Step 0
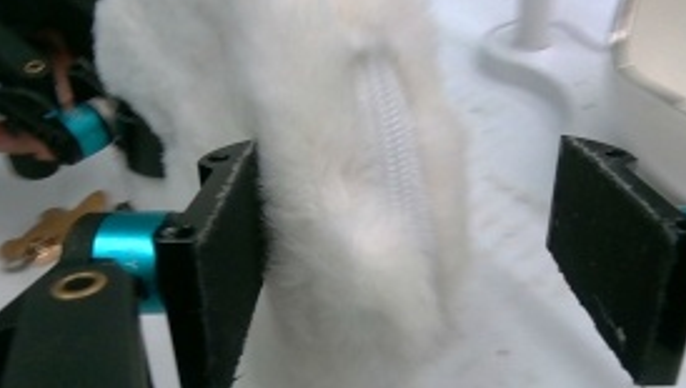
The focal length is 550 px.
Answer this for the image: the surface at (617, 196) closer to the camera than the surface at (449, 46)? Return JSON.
{"value": true}
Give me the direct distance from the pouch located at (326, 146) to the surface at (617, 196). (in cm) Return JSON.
{"value_cm": 5.3}
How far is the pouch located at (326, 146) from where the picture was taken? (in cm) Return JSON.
{"value_cm": 10.7}
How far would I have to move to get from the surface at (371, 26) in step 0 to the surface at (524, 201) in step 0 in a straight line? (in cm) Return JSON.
{"value_cm": 15.6}
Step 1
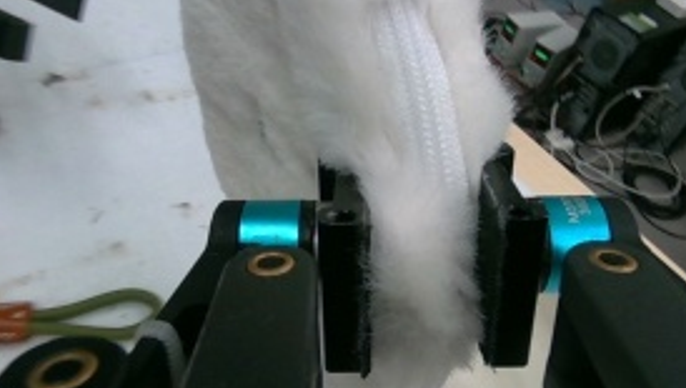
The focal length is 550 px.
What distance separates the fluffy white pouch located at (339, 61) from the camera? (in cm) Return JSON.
{"value_cm": 10.5}
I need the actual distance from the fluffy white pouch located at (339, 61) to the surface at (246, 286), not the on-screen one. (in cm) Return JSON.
{"value_cm": 5.3}
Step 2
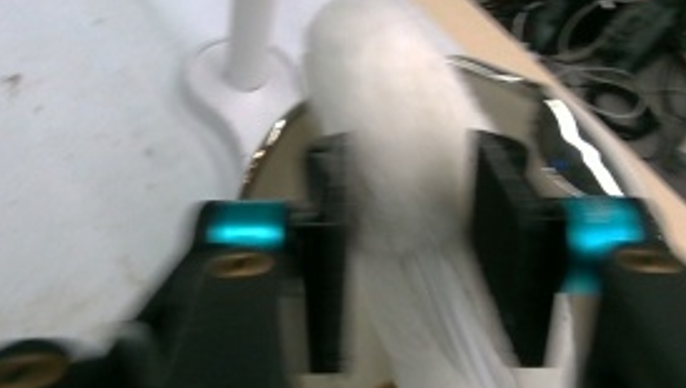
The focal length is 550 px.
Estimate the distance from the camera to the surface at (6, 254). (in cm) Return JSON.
{"value_cm": 21.8}
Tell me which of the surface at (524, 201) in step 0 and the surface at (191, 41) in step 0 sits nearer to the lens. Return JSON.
{"value": "surface at (191, 41) in step 0"}
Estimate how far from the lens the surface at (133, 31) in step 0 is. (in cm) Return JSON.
{"value_cm": 14.3}
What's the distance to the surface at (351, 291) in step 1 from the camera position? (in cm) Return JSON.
{"value_cm": 8.9}
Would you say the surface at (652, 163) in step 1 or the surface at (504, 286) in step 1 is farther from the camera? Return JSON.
{"value": "surface at (652, 163) in step 1"}
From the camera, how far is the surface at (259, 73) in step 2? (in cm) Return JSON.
{"value_cm": 27.5}
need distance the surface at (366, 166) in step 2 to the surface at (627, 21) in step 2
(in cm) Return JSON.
{"value_cm": 160.6}
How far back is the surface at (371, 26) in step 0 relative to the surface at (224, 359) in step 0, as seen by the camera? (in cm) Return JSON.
{"value_cm": 3.1}
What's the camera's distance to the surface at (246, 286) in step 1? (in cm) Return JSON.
{"value_cm": 6.8}
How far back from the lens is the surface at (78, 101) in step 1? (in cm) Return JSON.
{"value_cm": 42.4}
